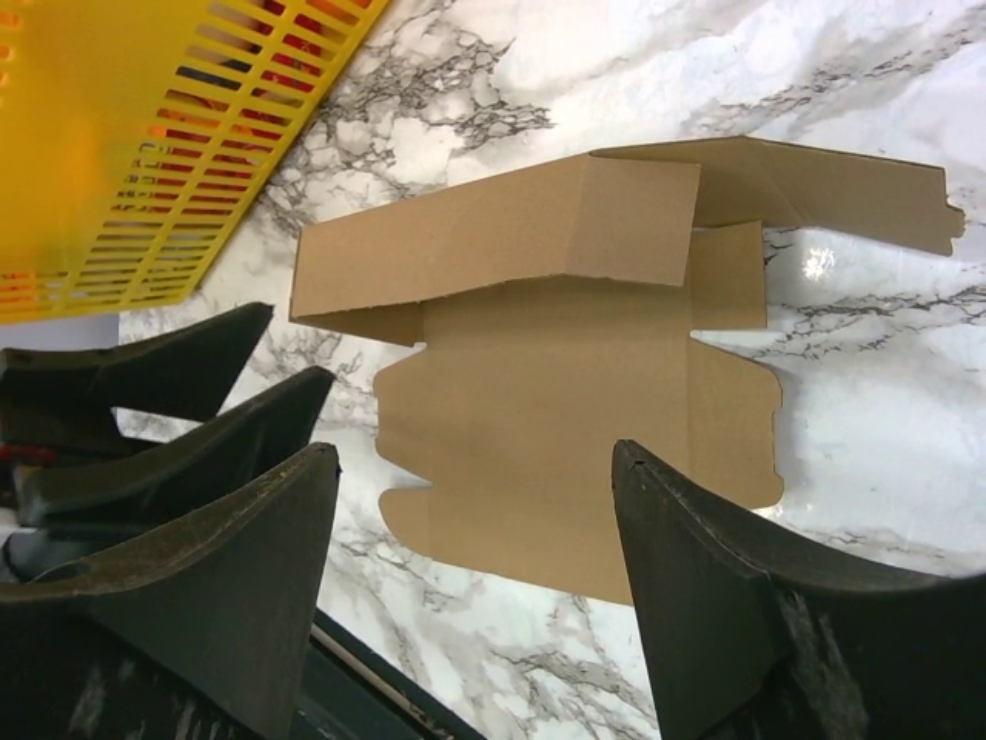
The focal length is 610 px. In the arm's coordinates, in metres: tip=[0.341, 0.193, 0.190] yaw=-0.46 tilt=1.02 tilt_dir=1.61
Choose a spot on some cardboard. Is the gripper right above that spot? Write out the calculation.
Cardboard: at (546, 253)
Going straight down, the gripper lands at: (708, 405)
Error right in the image ≈ -0.024 m
Error up in the image ≈ 0.060 m
Image right, in the arm's axes = (cos(yaw), sin(yaw)) = (cos(-0.46), sin(-0.46)) = (0.896, -0.444)
Image up, in the arm's axes = (-sin(yaw), cos(yaw)) = (0.444, 0.896)
Move = error right · image right + error up · image up = -0.024 · (0.896, -0.444) + 0.060 · (0.444, 0.896) = (0.005, 0.064) m
New position = tip + move = (0.341, 0.193) + (0.005, 0.064) = (0.346, 0.257) m
Length of the move = √(0.005² + 0.064²) = 0.064 m
Lined up (within 0.02 m)? 0.064 ≥ 0.02, so no
